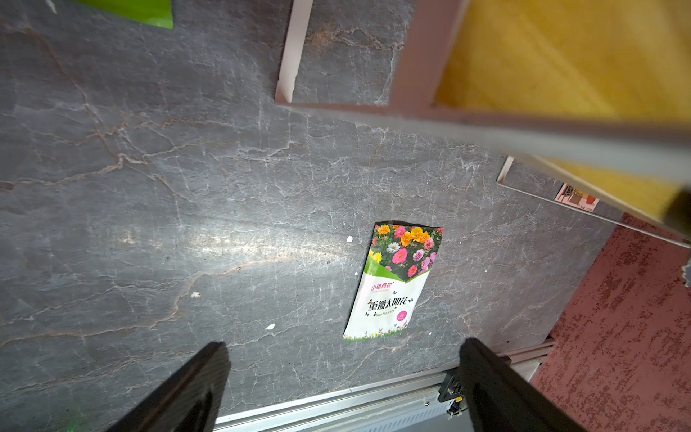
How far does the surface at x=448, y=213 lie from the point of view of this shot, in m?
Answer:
0.295 m.
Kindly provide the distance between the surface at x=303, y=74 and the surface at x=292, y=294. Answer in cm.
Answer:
18.5 cm.
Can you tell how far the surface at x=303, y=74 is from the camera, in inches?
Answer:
7.0 in.
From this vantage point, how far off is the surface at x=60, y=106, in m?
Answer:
0.134 m.
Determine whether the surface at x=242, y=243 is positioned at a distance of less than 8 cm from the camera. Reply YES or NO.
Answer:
NO.
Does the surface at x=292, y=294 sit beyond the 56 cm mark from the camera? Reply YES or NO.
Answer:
NO.
